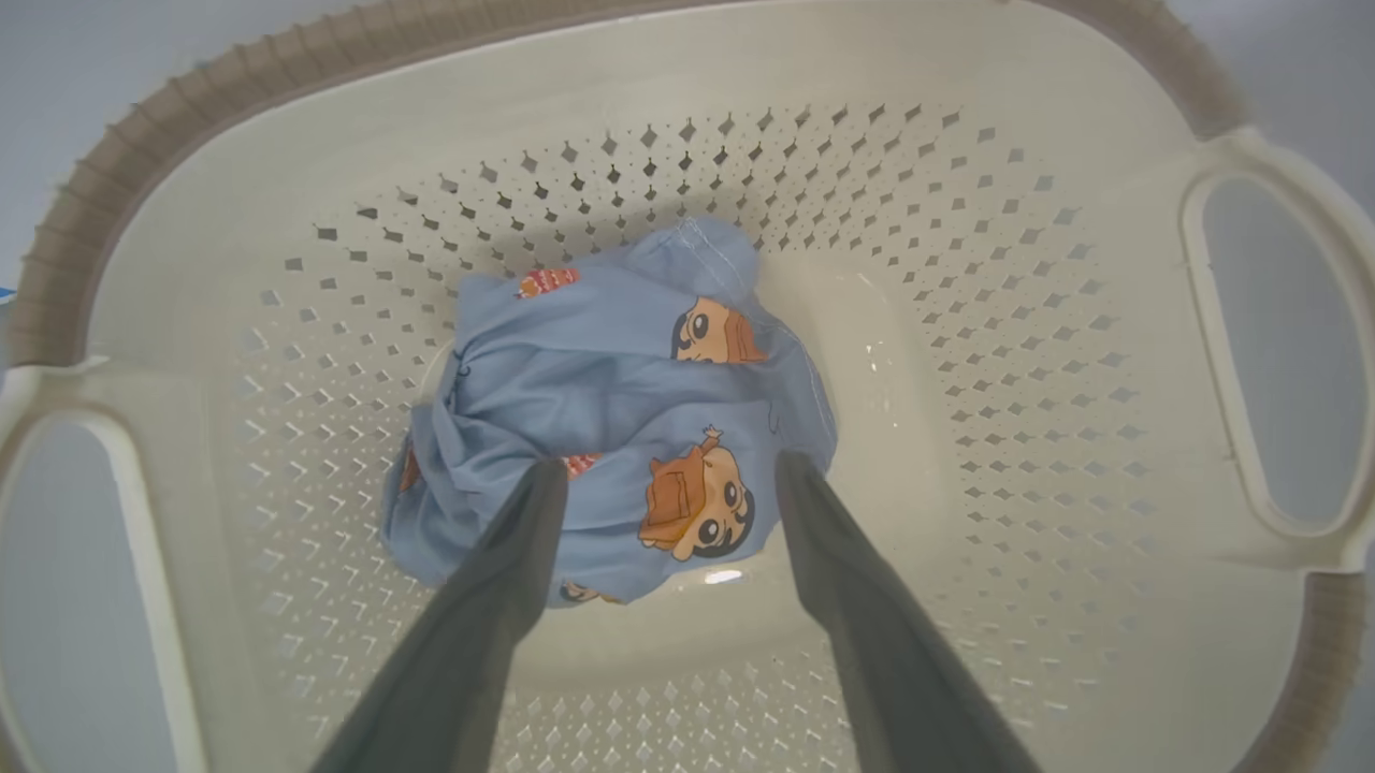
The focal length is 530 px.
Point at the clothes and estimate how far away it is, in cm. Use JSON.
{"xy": [603, 377], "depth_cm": 17.7}
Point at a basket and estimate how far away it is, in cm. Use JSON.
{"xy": [966, 270], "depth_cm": 21.2}
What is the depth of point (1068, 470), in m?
0.189
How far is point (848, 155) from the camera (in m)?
0.183
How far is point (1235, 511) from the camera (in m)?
0.138
